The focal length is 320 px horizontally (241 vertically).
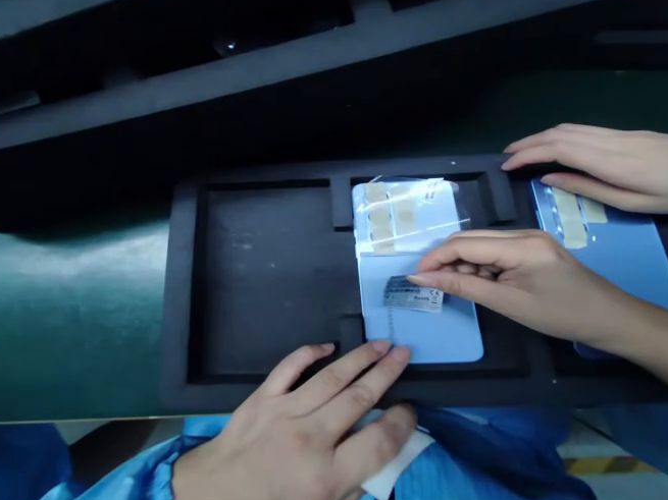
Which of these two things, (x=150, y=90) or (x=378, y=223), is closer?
(x=150, y=90)

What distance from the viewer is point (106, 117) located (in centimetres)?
13.2

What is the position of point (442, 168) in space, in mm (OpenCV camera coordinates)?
(82, -81, 231)

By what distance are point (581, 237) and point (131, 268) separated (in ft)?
1.15

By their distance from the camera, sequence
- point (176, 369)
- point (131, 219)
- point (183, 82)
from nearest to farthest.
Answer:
1. point (183, 82)
2. point (176, 369)
3. point (131, 219)

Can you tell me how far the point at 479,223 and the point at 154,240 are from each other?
26.8cm

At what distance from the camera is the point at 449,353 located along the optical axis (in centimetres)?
22.8

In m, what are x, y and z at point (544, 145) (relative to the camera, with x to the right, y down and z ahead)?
(0.136, -0.090, 0.197)

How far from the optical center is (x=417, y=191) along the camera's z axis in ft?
0.79

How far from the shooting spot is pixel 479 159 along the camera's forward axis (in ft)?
0.76

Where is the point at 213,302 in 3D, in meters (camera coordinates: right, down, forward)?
(-0.093, 0.053, 0.251)

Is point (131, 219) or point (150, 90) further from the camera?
point (131, 219)

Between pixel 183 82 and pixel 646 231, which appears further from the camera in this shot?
pixel 646 231

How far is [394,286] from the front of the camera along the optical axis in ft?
0.70

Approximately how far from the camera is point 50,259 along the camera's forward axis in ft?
0.90

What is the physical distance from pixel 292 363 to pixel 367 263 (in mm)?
98

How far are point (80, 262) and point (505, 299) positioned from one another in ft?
1.07

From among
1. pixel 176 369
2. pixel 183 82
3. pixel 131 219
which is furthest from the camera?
pixel 131 219

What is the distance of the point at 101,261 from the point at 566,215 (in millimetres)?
374

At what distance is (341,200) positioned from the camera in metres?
0.23

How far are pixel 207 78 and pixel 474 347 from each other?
0.26 metres

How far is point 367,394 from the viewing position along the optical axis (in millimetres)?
193

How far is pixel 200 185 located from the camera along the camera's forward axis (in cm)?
24.2
